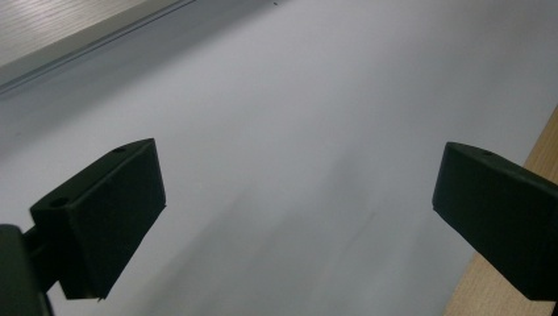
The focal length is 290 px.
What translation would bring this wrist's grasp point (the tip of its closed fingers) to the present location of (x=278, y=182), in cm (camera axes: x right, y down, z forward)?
(-1.0, 0.5, 2.9)

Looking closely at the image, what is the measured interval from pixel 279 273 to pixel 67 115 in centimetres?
14.2

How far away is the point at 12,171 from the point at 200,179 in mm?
90

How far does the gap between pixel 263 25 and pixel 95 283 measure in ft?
0.631

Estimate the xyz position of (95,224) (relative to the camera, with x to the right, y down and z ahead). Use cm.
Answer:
(-4.1, 1.5, 6.3)

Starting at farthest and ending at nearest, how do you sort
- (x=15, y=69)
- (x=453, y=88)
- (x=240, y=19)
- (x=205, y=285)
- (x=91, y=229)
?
(x=240, y=19), (x=453, y=88), (x=15, y=69), (x=205, y=285), (x=91, y=229)

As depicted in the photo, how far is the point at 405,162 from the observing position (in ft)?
0.503

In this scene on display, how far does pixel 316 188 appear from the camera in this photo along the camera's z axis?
0.142m

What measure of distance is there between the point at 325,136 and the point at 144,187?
10.3 cm

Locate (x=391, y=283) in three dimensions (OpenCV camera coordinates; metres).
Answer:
(0.048, 0.053, 0.120)

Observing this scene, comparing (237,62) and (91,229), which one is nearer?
(91,229)

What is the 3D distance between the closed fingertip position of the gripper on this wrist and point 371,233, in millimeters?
47

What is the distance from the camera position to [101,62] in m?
0.178

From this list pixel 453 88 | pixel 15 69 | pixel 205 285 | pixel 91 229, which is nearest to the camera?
pixel 91 229

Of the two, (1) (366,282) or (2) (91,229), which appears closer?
(2) (91,229)

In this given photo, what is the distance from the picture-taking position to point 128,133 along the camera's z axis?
6.00 inches

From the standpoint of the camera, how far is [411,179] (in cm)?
14.8

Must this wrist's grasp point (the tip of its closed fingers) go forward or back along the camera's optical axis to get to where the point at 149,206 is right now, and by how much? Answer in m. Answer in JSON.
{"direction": "back", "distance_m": 0.028}

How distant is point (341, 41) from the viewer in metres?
0.203

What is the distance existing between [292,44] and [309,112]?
62 millimetres

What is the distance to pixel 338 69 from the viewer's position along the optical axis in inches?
7.43

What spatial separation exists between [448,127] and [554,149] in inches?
2.40

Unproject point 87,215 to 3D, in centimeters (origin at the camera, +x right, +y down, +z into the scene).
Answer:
(-4.1, 1.2, 6.1)

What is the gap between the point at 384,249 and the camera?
12.8 cm

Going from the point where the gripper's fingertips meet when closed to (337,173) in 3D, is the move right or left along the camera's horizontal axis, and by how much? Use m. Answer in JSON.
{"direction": "right", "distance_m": 0.021}

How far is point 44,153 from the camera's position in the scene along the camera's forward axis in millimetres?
143
